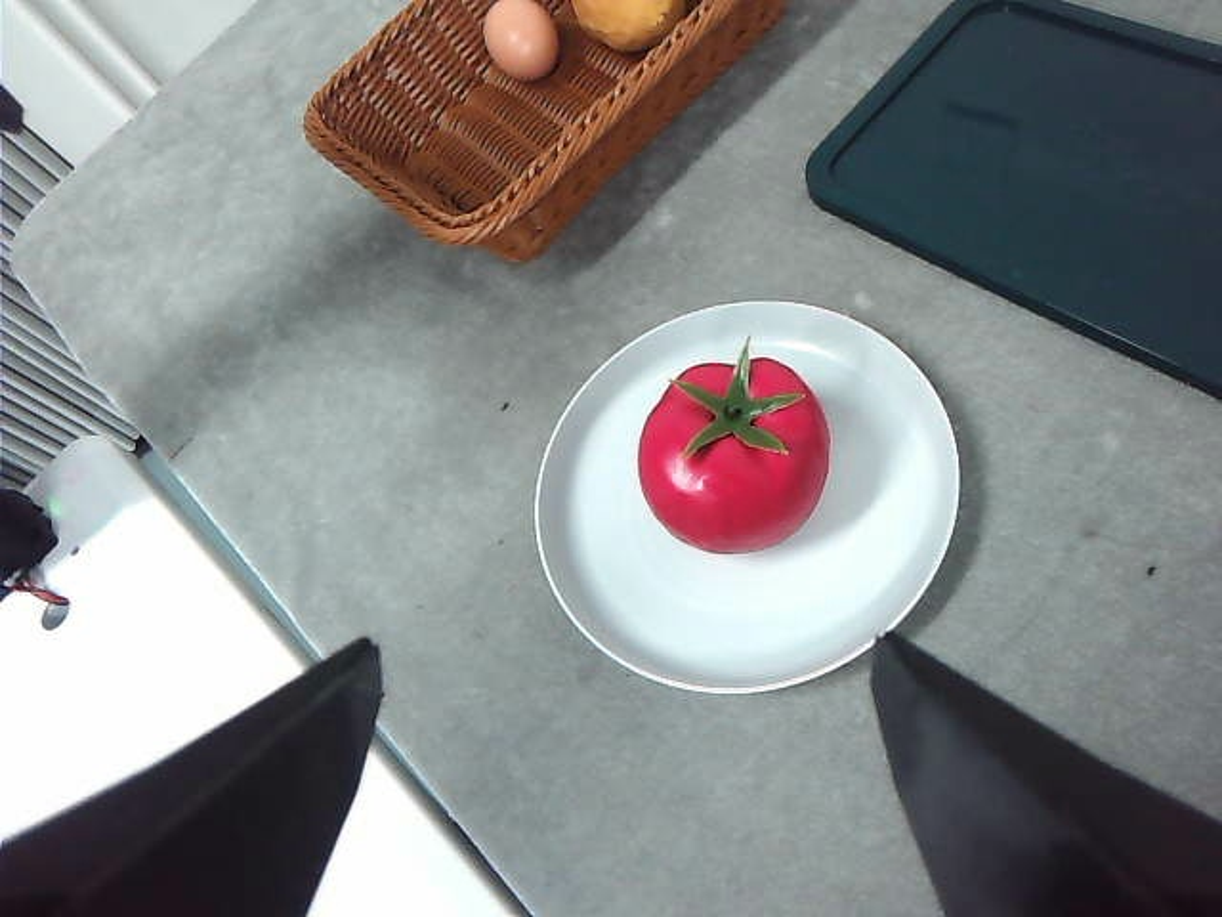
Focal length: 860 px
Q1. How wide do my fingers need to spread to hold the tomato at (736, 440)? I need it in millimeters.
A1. Maybe 78 millimeters.

